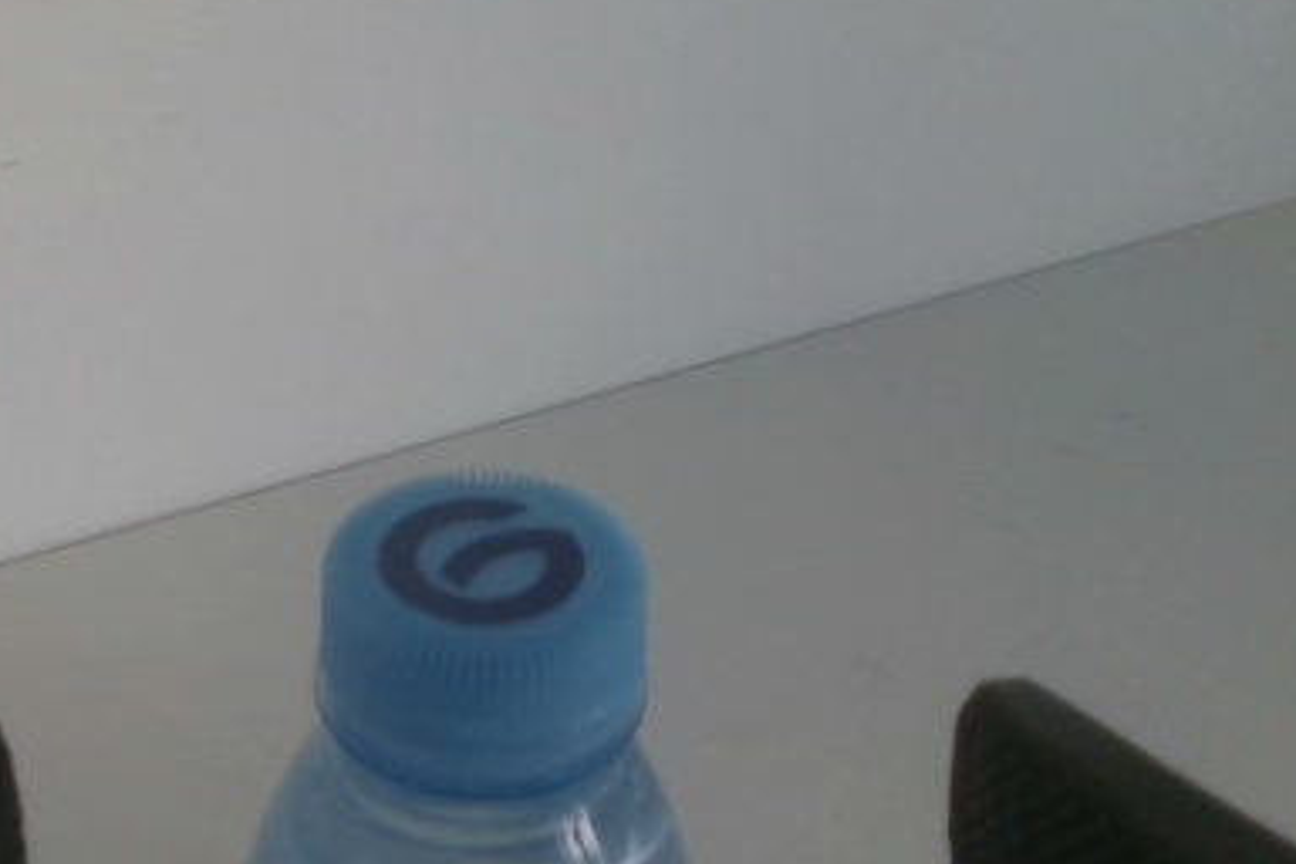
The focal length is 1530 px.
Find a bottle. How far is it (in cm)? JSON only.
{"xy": [480, 777], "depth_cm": 34.7}
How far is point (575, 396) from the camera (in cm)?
49.1
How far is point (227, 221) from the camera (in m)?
0.390
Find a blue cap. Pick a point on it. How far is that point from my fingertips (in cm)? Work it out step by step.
Where the fingertips would meet: pixel (495, 820), depth ≈ 11.9 cm
Blue cap: pixel (487, 578), depth ≈ 41.1 cm
Ahead = object depth − fingertip depth = 41.1 − 11.9 = 29.2 cm
Right of the fingertips ≈ 0.8 cm
Down from the fingertips ≈ 1.1 cm
Total distance = √(ahead² + right² + down²) = √(29.2² + 0.8² + 1.1²) = 29.2 cm
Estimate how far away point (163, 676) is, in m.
0.371
